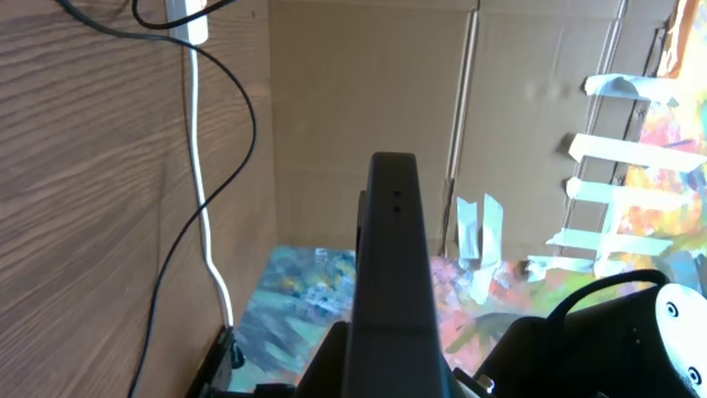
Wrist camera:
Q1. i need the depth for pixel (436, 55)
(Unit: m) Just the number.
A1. 0.908

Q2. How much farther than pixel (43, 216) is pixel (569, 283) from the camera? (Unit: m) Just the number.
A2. 0.807

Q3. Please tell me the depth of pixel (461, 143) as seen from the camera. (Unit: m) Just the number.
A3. 0.979

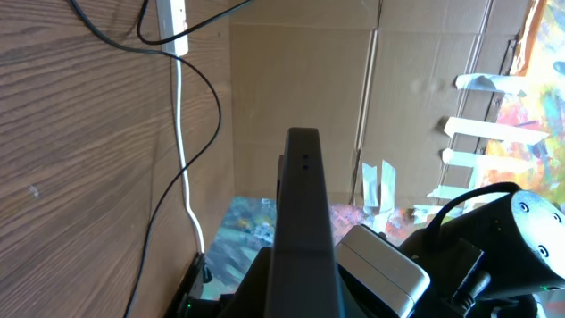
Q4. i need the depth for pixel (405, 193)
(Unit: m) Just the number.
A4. 1.058

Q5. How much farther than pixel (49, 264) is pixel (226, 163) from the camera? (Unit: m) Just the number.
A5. 0.657

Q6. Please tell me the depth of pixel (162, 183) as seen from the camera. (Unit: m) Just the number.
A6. 0.505

